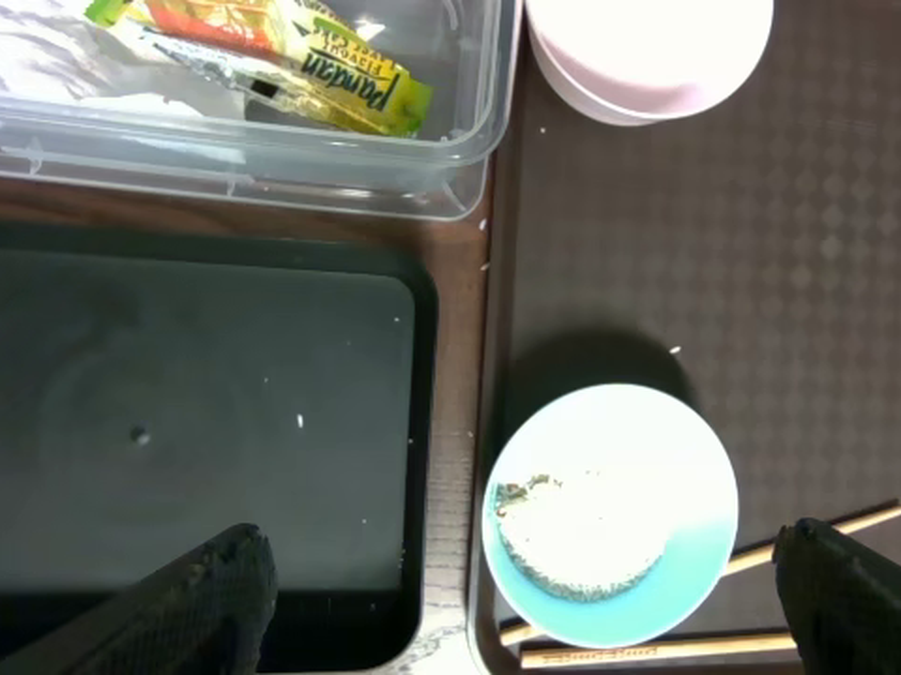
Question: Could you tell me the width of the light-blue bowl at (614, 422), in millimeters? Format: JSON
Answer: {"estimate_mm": 117}

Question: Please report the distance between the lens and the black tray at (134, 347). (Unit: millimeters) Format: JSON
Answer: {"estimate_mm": 284}

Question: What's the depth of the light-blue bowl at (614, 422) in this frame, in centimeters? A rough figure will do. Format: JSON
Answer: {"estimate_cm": 31}

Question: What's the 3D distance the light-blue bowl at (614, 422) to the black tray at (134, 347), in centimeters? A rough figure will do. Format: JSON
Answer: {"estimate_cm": 23}

